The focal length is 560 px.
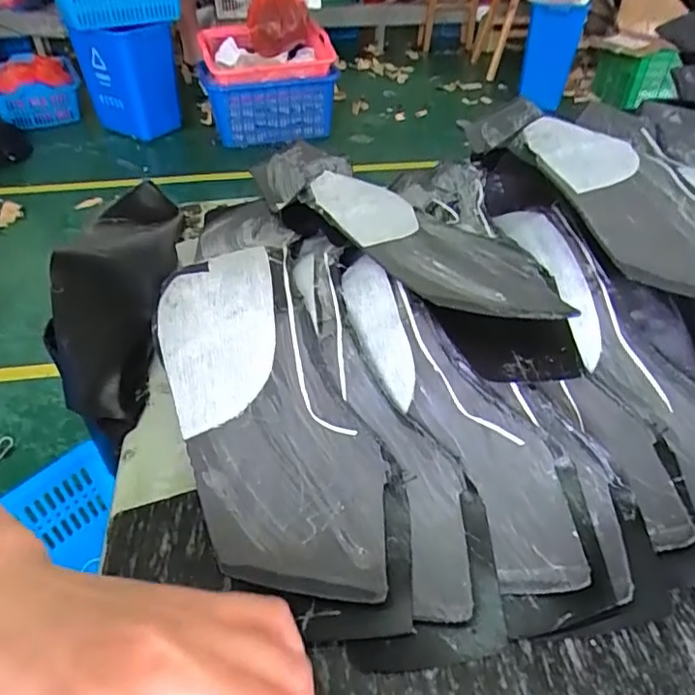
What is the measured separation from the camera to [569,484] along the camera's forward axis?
0.24 metres

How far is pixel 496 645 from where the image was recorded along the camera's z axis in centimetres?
21.4

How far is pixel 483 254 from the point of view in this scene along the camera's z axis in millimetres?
299

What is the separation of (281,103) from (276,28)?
40.1 centimetres

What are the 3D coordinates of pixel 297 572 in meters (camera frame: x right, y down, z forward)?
(-0.020, 0.090, 0.224)

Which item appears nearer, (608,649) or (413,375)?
(608,649)

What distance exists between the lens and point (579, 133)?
0.33m

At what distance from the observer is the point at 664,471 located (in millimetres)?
248

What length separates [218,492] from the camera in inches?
9.51

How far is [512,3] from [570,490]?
2280mm

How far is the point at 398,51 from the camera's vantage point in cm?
217.4

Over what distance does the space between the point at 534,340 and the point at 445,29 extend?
2.29m

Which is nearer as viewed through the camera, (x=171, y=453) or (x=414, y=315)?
(x=414, y=315)

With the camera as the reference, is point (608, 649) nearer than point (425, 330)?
Yes

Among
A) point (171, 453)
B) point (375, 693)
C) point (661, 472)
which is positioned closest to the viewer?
point (375, 693)

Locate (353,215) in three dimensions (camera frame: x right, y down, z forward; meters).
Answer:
(0.004, -0.076, 0.321)

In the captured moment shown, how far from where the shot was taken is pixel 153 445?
31.5cm

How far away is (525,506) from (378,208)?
18.8 cm

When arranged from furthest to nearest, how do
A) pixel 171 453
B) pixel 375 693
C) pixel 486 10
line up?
pixel 486 10, pixel 171 453, pixel 375 693

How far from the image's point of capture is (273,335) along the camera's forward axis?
0.885 ft

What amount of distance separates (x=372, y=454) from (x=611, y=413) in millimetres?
118

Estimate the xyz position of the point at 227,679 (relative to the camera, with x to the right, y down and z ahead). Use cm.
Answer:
(-3.5, 9.8, 16.5)

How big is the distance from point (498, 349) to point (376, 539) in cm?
10.5
